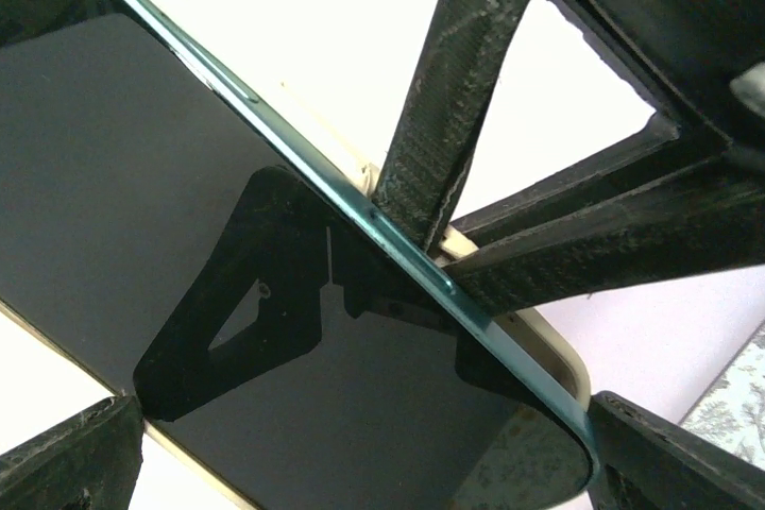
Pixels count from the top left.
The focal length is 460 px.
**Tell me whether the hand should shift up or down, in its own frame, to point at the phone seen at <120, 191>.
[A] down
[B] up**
B

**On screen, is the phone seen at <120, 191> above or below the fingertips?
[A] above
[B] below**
A

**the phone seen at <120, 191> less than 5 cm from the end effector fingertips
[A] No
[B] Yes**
A

